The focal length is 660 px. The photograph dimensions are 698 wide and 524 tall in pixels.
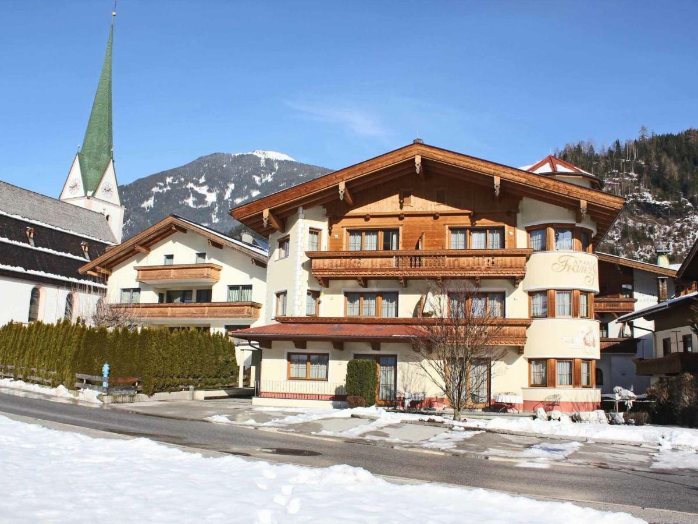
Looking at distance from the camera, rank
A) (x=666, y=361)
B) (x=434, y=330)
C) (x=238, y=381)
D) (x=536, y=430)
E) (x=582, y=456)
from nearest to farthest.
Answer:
(x=582, y=456) → (x=536, y=430) → (x=434, y=330) → (x=666, y=361) → (x=238, y=381)

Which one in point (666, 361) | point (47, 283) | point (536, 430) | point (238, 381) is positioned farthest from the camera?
point (47, 283)

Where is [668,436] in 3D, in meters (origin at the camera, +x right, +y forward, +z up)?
(9.02, 18.73, -4.92)

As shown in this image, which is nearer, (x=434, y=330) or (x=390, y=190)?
(x=434, y=330)

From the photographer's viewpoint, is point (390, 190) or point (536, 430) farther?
point (390, 190)

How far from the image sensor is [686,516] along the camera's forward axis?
9930 mm

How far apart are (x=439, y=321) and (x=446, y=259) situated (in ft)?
16.4

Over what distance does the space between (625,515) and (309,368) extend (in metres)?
22.1

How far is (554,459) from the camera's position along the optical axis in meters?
15.7

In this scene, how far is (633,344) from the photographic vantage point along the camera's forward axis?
41.3 m

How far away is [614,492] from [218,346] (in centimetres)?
2780

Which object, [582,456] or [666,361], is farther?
[666,361]

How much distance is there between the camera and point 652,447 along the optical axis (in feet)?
59.3

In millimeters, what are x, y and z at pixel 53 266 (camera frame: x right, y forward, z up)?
(-26367, 59219, -442)

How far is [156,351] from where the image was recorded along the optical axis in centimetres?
3028

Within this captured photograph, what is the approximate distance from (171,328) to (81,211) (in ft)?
122

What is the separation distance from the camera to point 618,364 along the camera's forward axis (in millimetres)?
42250

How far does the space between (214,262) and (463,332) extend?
79.5ft

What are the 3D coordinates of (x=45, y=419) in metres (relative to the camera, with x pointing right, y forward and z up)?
(-8.66, 18.89, -4.48)

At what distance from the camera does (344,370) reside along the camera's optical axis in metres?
30.0

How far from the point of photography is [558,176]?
3531cm

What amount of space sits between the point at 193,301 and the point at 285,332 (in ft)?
58.6

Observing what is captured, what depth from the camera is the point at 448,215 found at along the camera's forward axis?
31.3 meters
